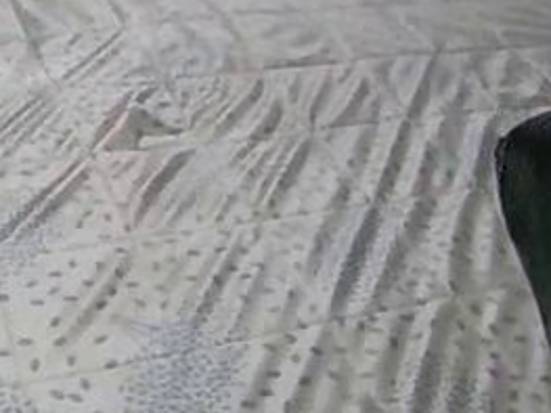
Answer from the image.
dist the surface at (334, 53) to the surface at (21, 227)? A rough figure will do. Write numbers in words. thirty-seven centimetres
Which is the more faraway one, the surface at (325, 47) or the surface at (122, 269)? the surface at (325, 47)
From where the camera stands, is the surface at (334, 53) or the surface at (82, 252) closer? the surface at (82, 252)
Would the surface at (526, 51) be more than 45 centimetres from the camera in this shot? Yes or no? yes
